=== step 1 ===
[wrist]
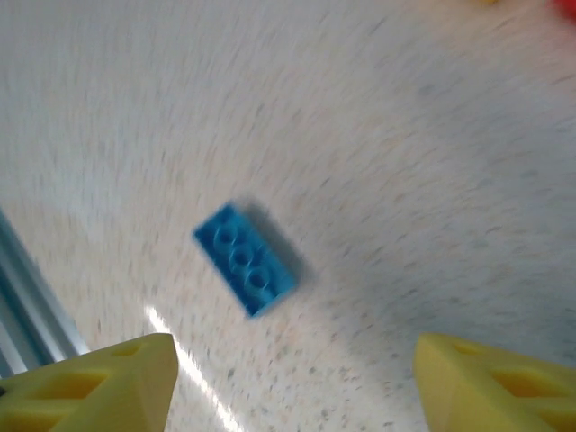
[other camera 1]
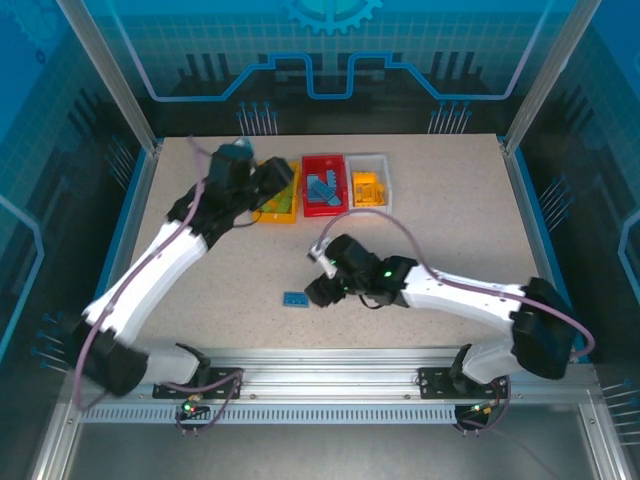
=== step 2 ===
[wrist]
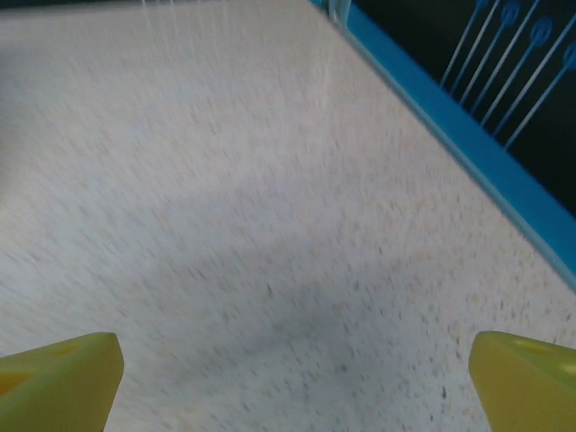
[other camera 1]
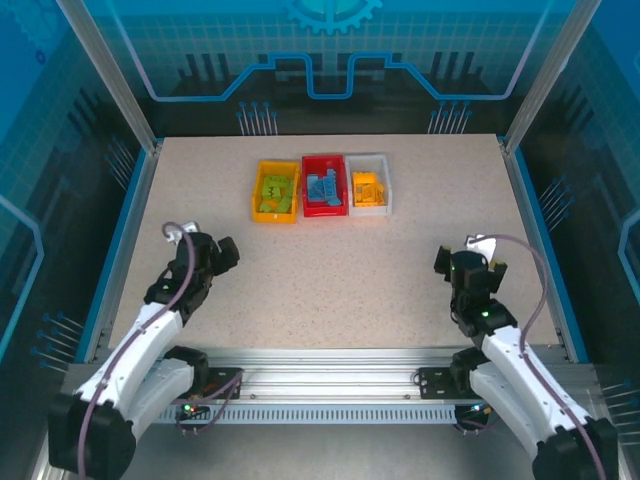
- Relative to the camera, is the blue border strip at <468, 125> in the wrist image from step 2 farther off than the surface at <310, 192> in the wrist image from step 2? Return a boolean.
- True
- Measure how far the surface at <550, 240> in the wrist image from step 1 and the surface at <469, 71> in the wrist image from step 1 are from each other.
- 0.120 metres.
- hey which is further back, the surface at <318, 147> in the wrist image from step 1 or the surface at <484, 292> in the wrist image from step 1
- The surface at <318, 147> in the wrist image from step 1.
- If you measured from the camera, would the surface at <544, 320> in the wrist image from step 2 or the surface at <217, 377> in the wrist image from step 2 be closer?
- The surface at <217, 377> in the wrist image from step 2.
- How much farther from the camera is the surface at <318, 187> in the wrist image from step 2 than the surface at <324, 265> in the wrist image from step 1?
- 0.075 metres.
